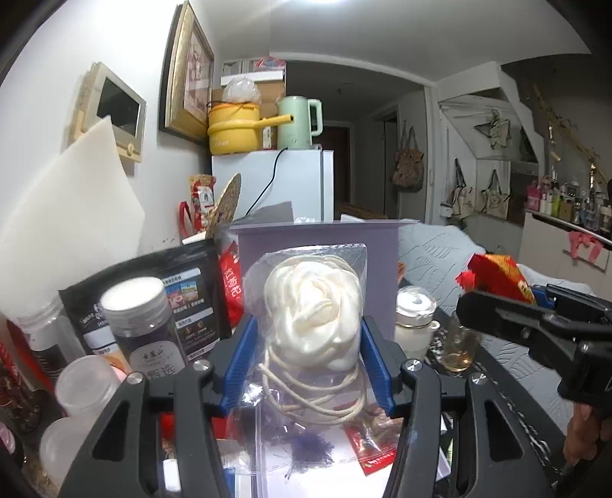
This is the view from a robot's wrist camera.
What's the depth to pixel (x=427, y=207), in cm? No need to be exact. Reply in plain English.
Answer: Pixel (x=427, y=207) sits 176 cm from the camera.
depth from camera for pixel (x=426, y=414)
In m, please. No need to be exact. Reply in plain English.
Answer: Pixel (x=426, y=414) is at a depth of 0.05 m.
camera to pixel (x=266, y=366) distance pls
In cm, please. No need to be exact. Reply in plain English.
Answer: In this image, the depth of pixel (x=266, y=366) is roughly 9 cm.
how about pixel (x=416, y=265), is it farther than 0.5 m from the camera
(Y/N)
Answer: Y
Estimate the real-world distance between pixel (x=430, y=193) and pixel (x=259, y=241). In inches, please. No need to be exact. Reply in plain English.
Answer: The straight-line distance between pixel (x=430, y=193) and pixel (x=259, y=241) is 74 in.
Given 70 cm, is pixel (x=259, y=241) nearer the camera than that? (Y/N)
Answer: Y
